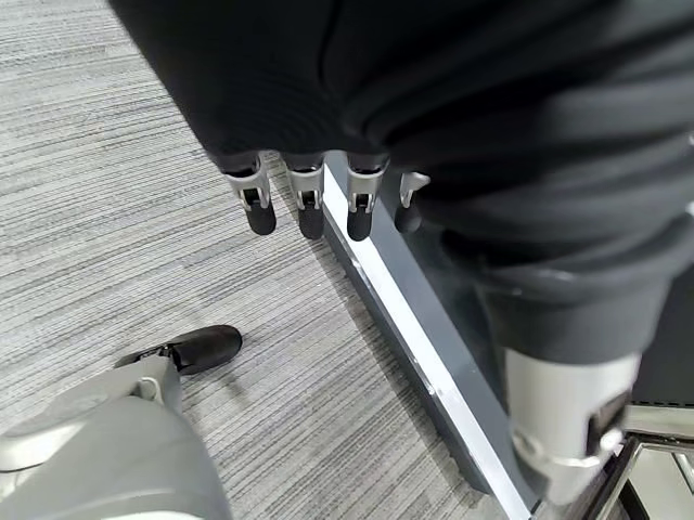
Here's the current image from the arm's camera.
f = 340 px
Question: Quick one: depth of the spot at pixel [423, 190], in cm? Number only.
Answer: 7.4

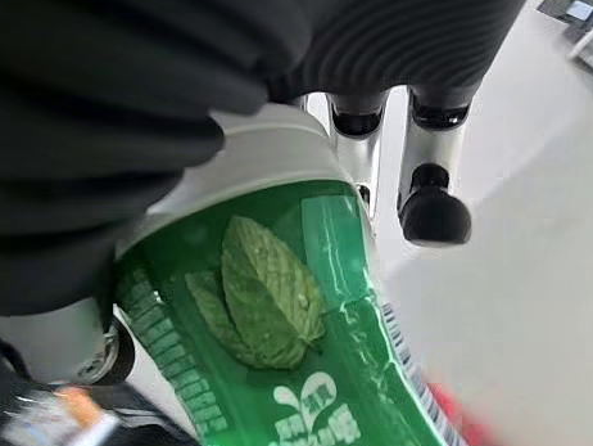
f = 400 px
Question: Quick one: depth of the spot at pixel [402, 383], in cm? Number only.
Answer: 7.8

